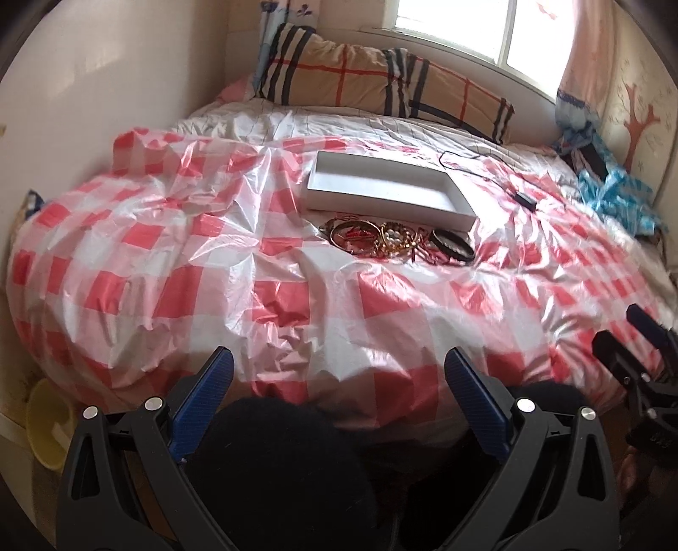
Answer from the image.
Input: depth from camera for the spot at pixel (214, 82)
Output: 0.901 m
Input: depth from camera for the spot at pixel (487, 265)
Output: 0.357 m
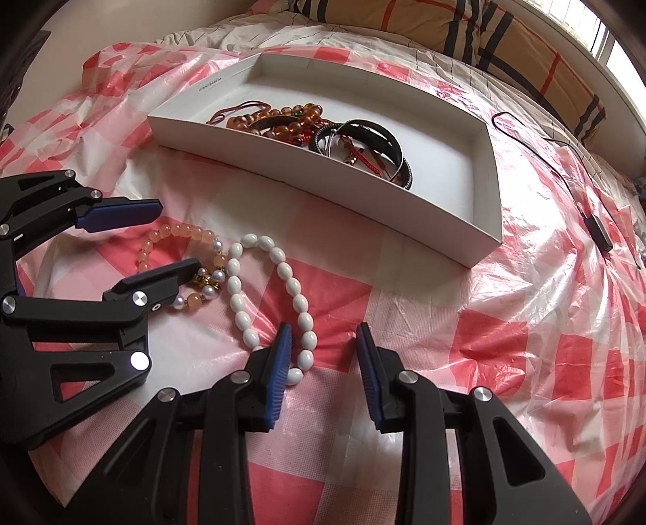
Input: depth from camera for the spot at pixel (325, 323)
Output: 0.122 m
Input: depth from camera for the spot at pixel (486, 363)
Output: 0.117 m
